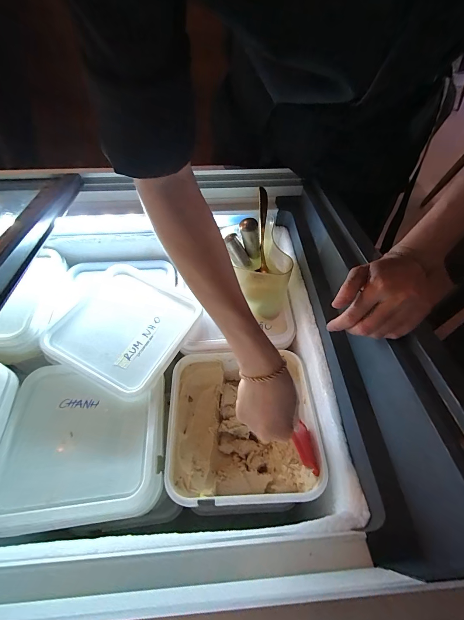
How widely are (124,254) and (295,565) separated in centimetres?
59.3

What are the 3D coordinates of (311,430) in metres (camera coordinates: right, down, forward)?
(0.124, 0.186, 0.442)

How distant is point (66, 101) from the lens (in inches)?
52.62

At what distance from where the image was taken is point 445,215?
0.30m

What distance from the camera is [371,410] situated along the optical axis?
0.34 m

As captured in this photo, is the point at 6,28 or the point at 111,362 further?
the point at 6,28

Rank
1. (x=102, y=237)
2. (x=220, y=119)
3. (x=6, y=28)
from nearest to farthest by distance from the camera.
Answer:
(x=220, y=119) → (x=102, y=237) → (x=6, y=28)

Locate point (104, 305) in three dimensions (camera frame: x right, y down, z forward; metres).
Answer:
(-0.248, -0.010, 0.555)

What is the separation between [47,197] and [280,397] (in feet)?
1.57

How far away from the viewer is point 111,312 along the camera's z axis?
545 mm

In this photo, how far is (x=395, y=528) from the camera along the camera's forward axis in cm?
28.3

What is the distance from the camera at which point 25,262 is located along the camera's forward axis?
36.5cm

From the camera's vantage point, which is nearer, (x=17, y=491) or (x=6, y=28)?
(x=17, y=491)

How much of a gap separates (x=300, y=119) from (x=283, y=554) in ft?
1.72

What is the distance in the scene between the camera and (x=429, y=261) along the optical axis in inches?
12.43

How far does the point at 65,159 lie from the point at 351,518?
1723mm

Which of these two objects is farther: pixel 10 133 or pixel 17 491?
pixel 10 133

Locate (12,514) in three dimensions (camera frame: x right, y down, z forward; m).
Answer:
(-0.277, 0.257, 0.359)

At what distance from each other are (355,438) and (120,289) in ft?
1.59

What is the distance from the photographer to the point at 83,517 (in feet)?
1.22

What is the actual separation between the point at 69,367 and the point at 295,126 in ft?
1.73

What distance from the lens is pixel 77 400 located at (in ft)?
1.53

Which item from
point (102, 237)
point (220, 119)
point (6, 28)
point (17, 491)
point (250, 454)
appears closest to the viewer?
point (17, 491)
